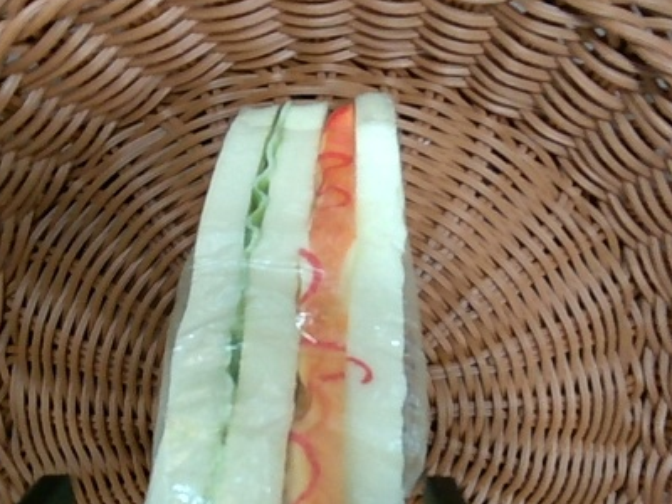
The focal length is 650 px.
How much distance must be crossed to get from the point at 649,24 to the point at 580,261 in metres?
0.077

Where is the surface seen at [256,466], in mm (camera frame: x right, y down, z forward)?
(-15, 40, 119)

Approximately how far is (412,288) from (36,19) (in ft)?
0.368

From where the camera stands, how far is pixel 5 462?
0.710 ft

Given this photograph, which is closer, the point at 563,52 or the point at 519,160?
the point at 563,52

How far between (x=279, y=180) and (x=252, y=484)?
0.079 m

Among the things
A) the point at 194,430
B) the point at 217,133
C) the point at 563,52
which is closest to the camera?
the point at 194,430

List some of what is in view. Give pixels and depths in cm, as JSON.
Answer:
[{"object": "small triangular sandwich", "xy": [294, 412], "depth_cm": 12.7}]

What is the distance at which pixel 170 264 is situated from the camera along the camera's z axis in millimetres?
210

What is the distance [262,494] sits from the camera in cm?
11.6

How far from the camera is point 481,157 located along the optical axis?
8.17 inches

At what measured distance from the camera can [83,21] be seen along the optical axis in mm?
165

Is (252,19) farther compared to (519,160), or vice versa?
(519,160)

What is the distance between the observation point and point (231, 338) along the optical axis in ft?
0.451

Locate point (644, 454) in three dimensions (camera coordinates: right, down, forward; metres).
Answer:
(0.104, 0.069, 0.221)

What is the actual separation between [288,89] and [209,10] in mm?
35

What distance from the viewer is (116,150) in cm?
20.6

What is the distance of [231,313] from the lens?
0.142 m
